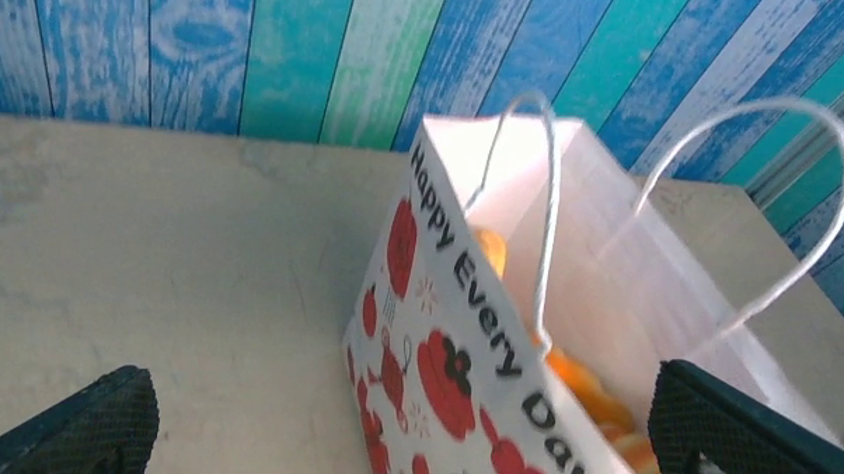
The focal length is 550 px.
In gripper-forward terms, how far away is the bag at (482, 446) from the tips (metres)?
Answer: The axial distance from the jaws to the bag at (482, 446) is 0.108 meters.
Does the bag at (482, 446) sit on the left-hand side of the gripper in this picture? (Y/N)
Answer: N
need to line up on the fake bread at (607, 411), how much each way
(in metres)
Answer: Depth aside, aligning with the fake bread at (607, 411) needs a move of 0.122 meters right and 0.184 meters down.
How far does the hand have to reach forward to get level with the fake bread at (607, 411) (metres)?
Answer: For the fingertips to be even with the fake bread at (607, 411), the arm must advance 0.162 meters.
